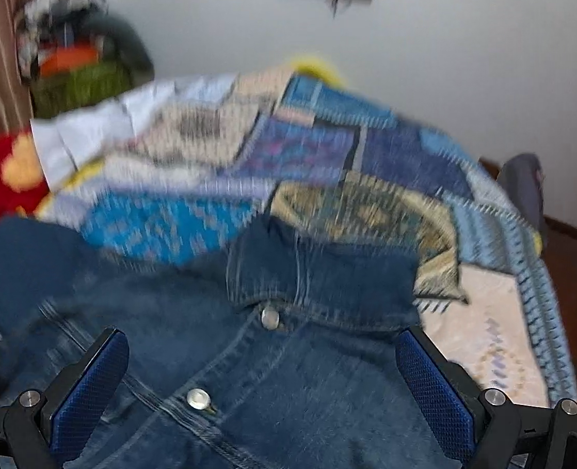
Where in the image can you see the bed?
[511, 327]

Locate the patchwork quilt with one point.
[361, 156]

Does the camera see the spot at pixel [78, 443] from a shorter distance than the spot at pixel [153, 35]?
Yes

